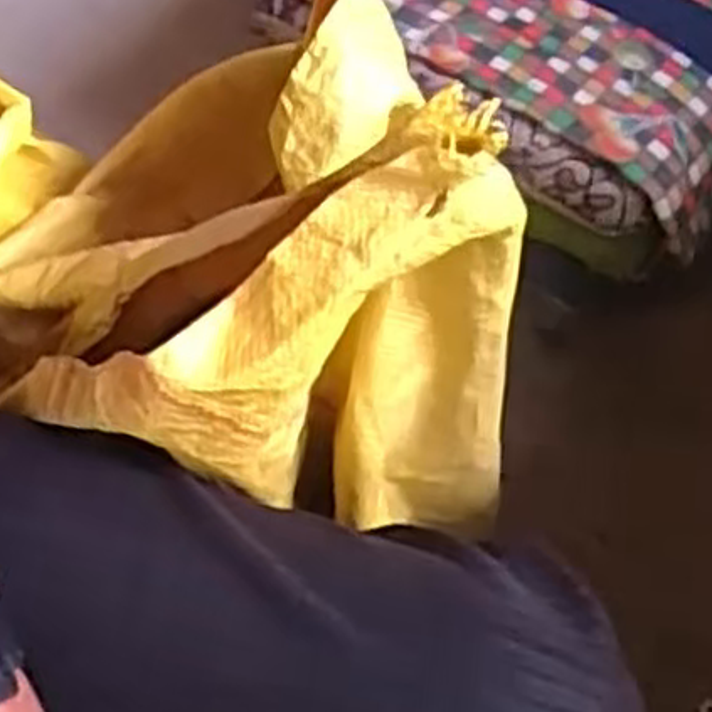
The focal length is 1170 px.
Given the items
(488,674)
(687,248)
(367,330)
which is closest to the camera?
(488,674)

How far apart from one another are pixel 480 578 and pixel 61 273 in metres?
0.291

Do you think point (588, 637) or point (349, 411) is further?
point (349, 411)

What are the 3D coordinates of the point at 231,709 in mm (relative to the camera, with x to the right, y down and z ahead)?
(-39, 108, 385)

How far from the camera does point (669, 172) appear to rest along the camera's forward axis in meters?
0.704

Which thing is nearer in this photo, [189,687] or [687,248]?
[189,687]

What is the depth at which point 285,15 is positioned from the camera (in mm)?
775

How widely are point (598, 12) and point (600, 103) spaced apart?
8.4 cm

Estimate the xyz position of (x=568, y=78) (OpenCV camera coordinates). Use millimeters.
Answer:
(133, -174, 726)

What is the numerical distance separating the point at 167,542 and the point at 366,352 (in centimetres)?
10.2

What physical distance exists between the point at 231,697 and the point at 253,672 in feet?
0.035

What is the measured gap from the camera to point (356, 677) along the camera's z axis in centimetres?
37.1

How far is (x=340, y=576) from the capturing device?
1.300ft

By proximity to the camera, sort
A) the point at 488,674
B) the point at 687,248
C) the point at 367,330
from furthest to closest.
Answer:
the point at 687,248
the point at 367,330
the point at 488,674

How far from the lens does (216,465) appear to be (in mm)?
436

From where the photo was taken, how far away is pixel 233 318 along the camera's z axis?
0.389 meters

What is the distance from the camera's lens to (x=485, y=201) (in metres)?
0.373

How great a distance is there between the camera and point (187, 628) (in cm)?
39.8

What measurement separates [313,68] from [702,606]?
602 mm

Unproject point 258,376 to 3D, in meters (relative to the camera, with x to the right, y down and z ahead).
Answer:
(-0.032, 0.006, 0.390)

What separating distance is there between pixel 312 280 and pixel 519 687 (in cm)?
13.6

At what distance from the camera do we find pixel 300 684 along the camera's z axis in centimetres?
37.6

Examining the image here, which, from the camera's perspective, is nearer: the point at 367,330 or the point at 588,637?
the point at 588,637
